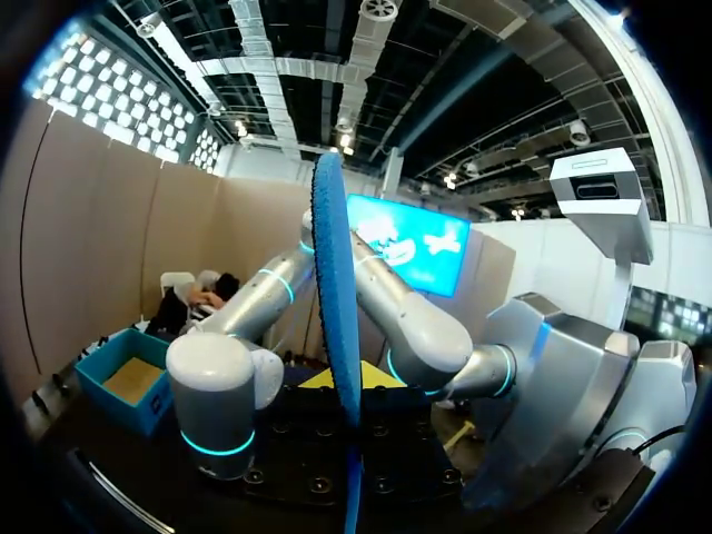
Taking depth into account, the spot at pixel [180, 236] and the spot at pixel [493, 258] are 3.5m apart.
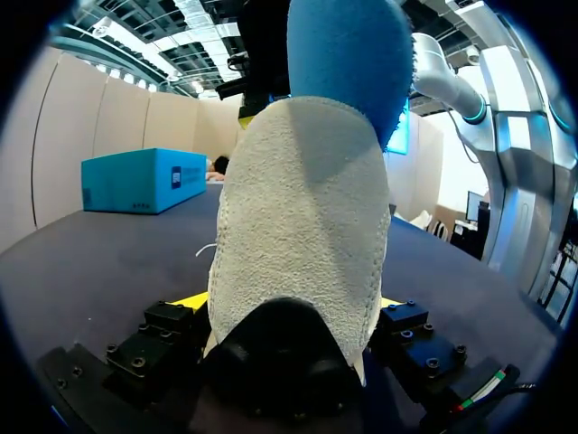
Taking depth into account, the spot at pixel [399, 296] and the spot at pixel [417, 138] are 2.7m apart.
